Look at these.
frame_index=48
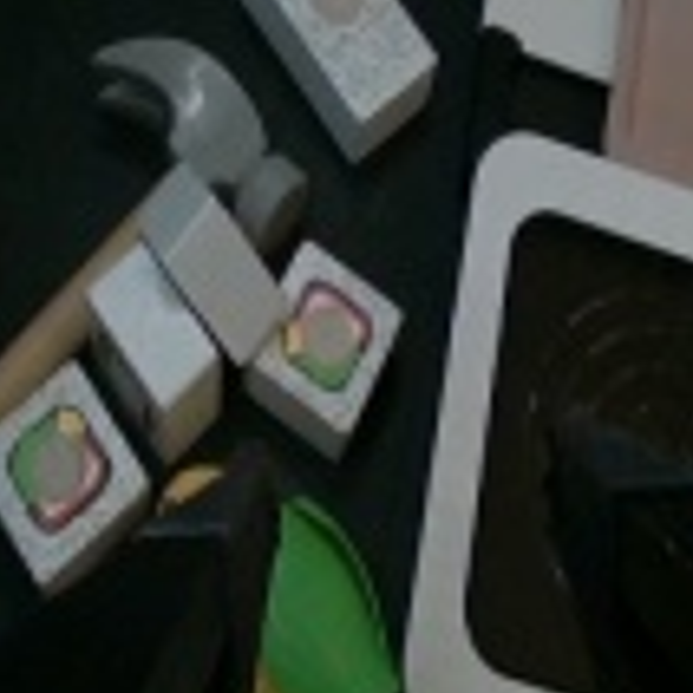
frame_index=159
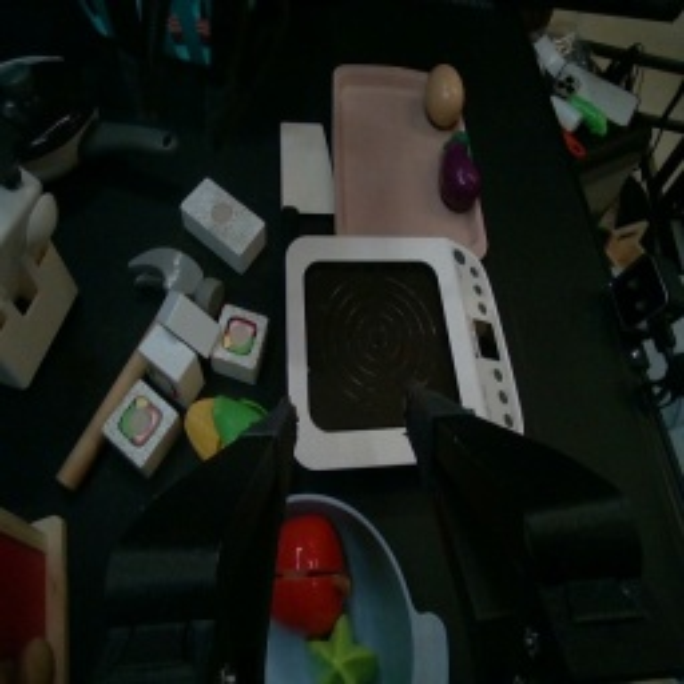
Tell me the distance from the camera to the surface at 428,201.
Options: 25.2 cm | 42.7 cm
42.7 cm
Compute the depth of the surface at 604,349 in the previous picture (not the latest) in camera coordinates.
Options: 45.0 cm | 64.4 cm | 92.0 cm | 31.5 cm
31.5 cm
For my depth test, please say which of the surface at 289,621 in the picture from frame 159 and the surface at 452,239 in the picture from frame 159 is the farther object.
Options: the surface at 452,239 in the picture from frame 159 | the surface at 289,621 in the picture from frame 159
the surface at 452,239 in the picture from frame 159
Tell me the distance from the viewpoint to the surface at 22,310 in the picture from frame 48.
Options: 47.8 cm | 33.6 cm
33.6 cm
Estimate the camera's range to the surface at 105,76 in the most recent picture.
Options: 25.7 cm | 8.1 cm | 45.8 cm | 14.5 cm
45.8 cm
